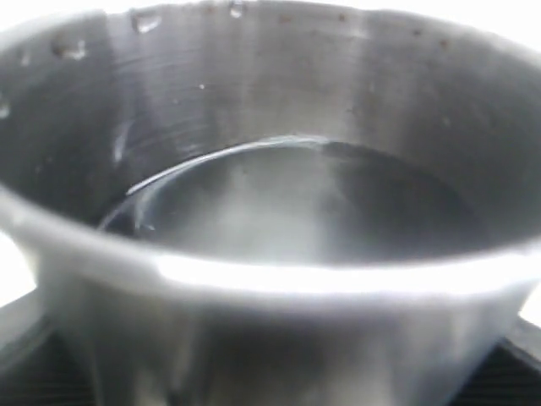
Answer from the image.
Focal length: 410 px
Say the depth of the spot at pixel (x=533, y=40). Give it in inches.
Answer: ~14.6 inches
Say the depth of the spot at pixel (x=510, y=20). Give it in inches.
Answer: ~14.1 inches
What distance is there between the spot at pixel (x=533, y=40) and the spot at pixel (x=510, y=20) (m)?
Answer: ~0.034 metres
